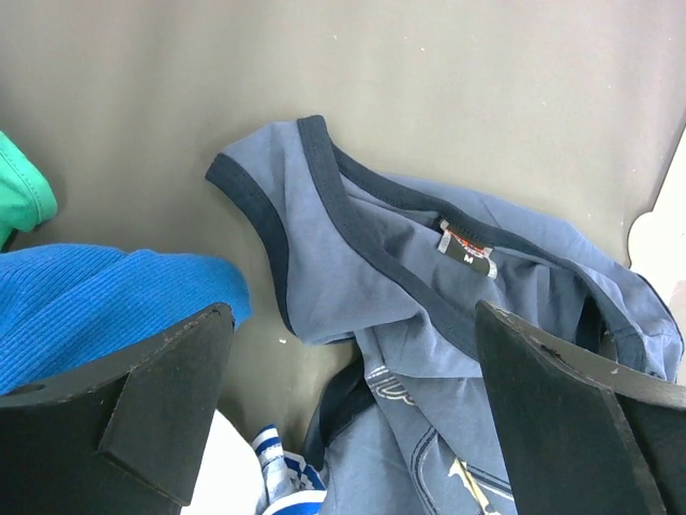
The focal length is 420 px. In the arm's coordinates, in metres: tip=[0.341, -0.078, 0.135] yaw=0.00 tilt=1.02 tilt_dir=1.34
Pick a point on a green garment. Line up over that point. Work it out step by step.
Green garment: pixel (27, 199)
Spot straight below the gripper: (309, 310)
Error right in the image ≈ -0.129 m
Error up in the image ≈ 0.052 m
Image right, in the arm's axes = (cos(yaw), sin(yaw)) = (cos(0.00), sin(0.00)) = (1.000, 0.000)
Image up, in the arm's axes = (-sin(yaw), cos(yaw)) = (0.000, 1.000)
Move = error right × image right + error up × image up = -0.129 × (1.000, 0.000) + 0.052 × (0.000, 1.000) = (-0.129, 0.052) m
New position = tip + move = (0.341, -0.078) + (-0.129, 0.052) = (0.212, -0.026) m
Length of the move = √((-0.129)² + 0.052²) = 0.139 m
Already lined up (within 0.02 m)? 0.139 ≥ 0.02, so no
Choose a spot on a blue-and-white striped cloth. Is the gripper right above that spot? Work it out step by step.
Blue-and-white striped cloth: pixel (294, 487)
Spot straight below the gripper: (309, 310)
Error right in the image ≈ -0.007 m
Error up in the image ≈ -0.084 m
Image right, in the arm's axes = (cos(yaw), sin(yaw)) = (cos(0.00), sin(0.00)) = (1.000, 0.000)
Image up, in the arm's axes = (-sin(yaw), cos(yaw)) = (0.000, 1.000)
Move = error right × image right + error up × image up = -0.007 × (1.000, 0.000) + (-0.084) × (0.000, 1.000) = (-0.007, -0.084) m
New position = tip + move = (0.341, -0.078) + (-0.007, -0.084) = (0.334, -0.162) m
Length of the move = √((-0.007)² + (-0.084)²) = 0.084 m
Lined up (within 0.02 m)? 0.084 ≥ 0.02, so no
